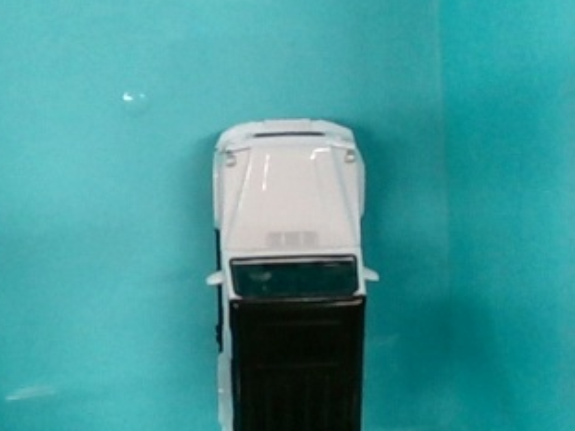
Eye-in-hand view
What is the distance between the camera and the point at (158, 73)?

250 mm

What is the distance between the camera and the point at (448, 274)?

280 mm

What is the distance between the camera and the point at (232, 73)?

253 mm

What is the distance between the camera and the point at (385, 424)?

299 mm

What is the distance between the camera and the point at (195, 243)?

269 mm

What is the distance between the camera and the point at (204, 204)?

265 mm

